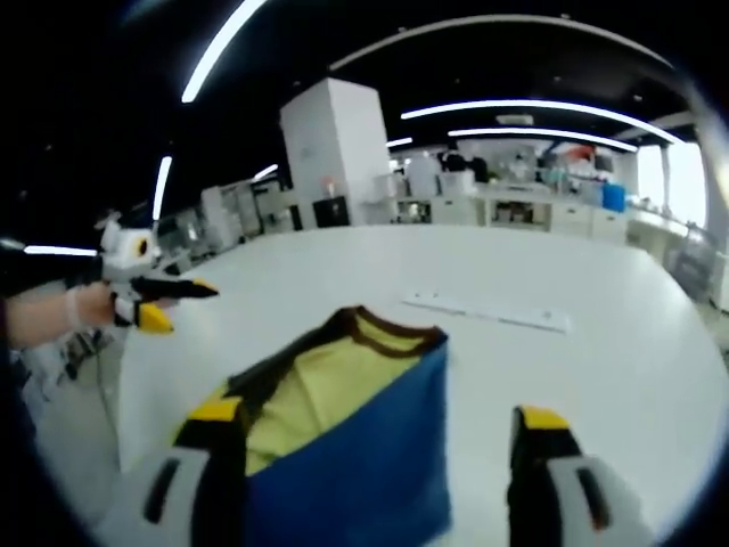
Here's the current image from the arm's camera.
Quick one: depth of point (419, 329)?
The depth is 31.6 cm.
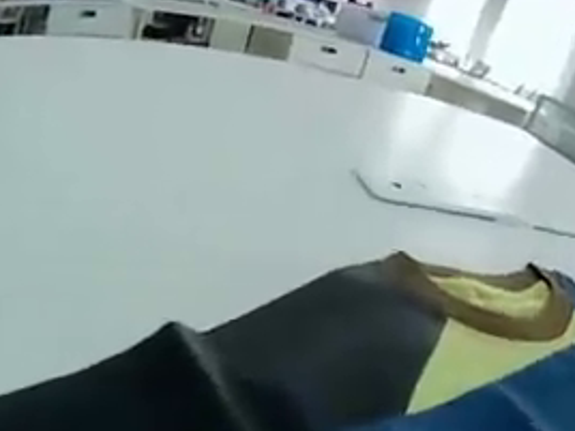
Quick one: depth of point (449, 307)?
The depth is 21.1 cm.
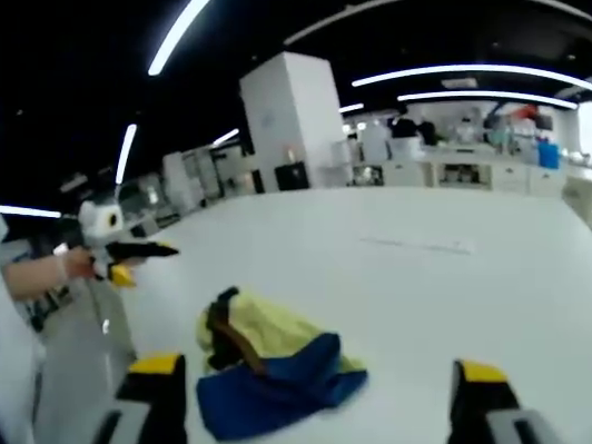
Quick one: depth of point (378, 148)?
The depth is 237.9 cm.
